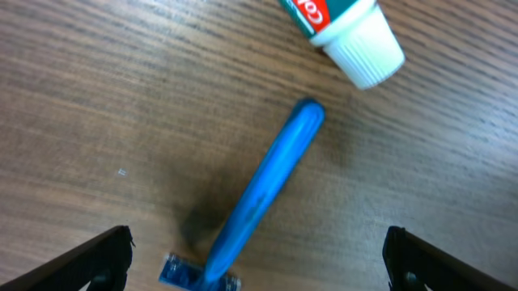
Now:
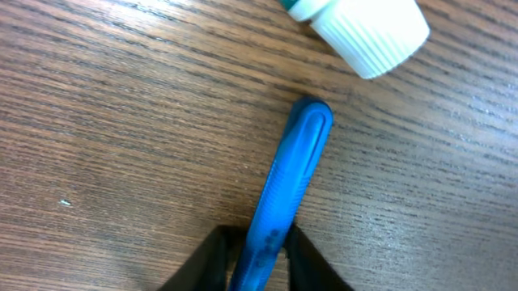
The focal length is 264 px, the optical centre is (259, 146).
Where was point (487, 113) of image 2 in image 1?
[454, 118]
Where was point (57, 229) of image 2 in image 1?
[112, 195]
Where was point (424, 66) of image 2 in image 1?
[406, 81]
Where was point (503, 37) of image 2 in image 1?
[464, 62]
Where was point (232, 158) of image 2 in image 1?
[256, 143]
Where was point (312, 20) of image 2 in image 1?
[325, 46]
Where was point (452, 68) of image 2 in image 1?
[427, 83]
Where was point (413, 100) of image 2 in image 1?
[398, 105]
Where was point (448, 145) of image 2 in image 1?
[424, 141]
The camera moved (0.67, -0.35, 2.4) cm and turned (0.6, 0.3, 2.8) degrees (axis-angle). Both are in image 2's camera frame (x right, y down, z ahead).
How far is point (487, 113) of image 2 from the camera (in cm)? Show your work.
Match in image 1: (454, 118)
Lens distortion: small
Corrected for the turn = (454, 118) rotated by (-0.6, -0.3, -2.8) degrees = (450, 111)
Shift in x = 450 - 487 = -37 px
Pixels from centre = 450 - 259 = 191 px
Depth = (focal length × move right - pixels from centre × move ahead) / shift = (264 × 0.67 - 191 × 2.4) / (-37) = (176.88 - 458.4) / (-37) = -281.52 / (-37) = 7.6 cm
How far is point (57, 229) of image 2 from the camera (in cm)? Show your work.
Match in image 1: (112, 195)
Lens distortion: small
Corrected for the turn = (112, 195) rotated by (-0.6, -0.3, -2.8) degrees = (113, 205)
Shift in x = 113 - 57 = 56 px
Pixels from centre = 113 - 259 = -146 px
Depth = (focal length × move right - pixels from centre × move ahead) / shift = (264 × 0.67 - (-146) × 2.4) / 56 = (176.88 - (-350.4)) / 56 = 527.28 / 56 = 9.4 cm
